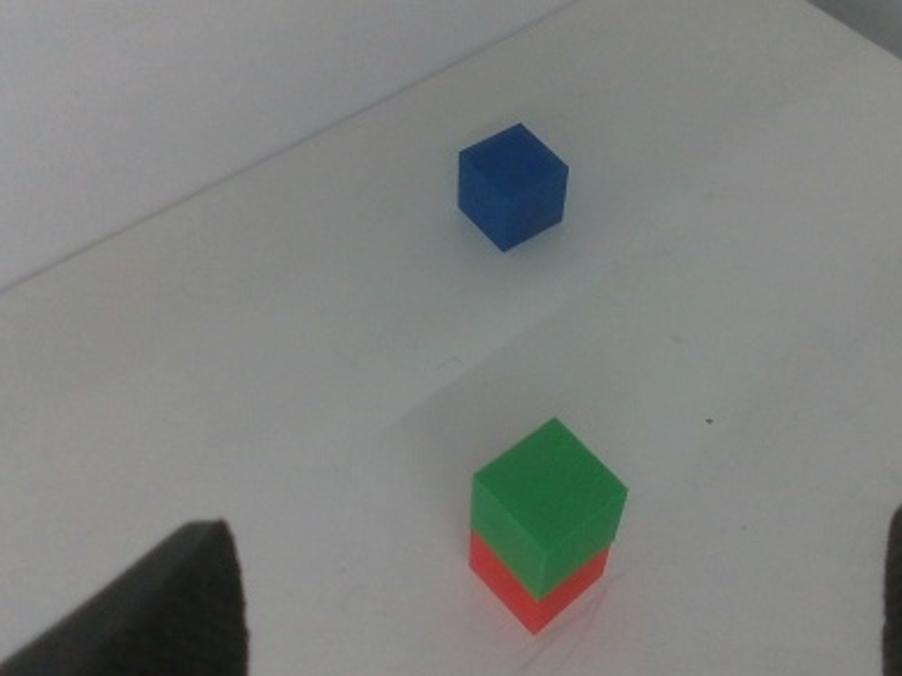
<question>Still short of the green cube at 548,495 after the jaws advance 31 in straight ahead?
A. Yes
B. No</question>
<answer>B</answer>
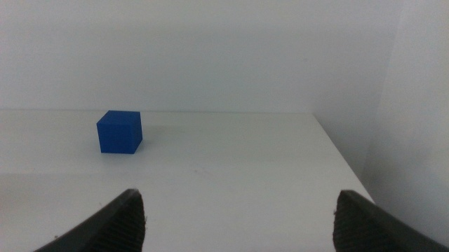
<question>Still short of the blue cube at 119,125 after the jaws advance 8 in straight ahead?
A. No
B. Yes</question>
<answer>B</answer>
